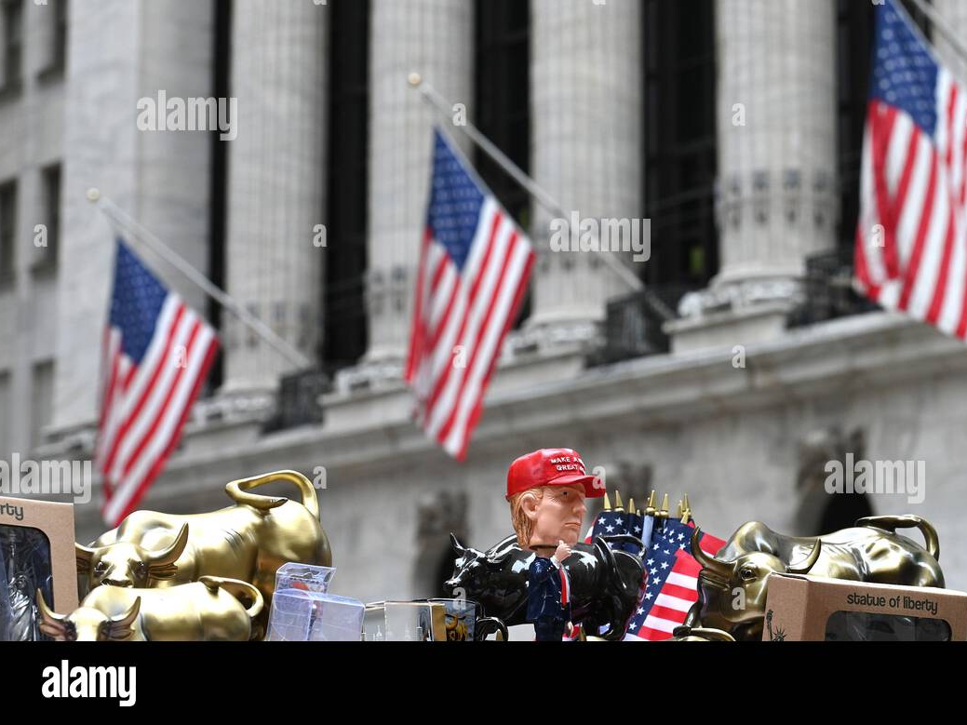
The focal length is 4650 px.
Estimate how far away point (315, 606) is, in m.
11.230
